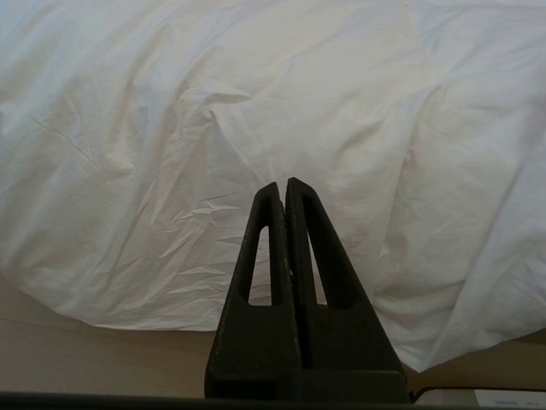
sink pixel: not visible
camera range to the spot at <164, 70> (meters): 0.455
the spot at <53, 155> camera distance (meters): 0.480
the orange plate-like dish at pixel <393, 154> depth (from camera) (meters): no orange plate-like dish in this image
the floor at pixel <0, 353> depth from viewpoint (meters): 0.817
